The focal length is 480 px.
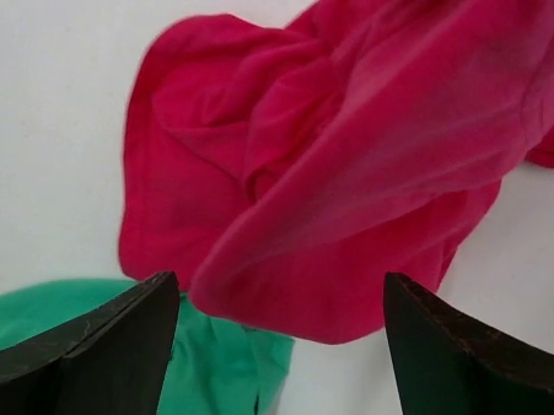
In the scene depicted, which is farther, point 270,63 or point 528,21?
point 270,63

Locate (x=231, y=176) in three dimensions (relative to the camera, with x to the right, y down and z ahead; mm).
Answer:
(-32, -22, 342)

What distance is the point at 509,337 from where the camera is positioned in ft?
0.284

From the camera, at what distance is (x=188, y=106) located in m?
0.349

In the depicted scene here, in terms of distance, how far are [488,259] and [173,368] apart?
0.223 meters

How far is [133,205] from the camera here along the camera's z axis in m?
0.383

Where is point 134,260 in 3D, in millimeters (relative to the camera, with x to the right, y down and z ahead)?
(-112, 42, 380)

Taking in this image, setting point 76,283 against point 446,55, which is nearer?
point 446,55

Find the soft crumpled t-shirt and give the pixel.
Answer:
(391, 138)

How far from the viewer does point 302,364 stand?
0.351 meters

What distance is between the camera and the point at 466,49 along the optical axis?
0.409 ft

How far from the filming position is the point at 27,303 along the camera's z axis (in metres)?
0.417

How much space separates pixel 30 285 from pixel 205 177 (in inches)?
8.73

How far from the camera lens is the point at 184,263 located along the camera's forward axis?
365 mm

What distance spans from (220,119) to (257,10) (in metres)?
0.080

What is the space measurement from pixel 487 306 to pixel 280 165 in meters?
0.159

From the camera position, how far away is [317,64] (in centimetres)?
29.7
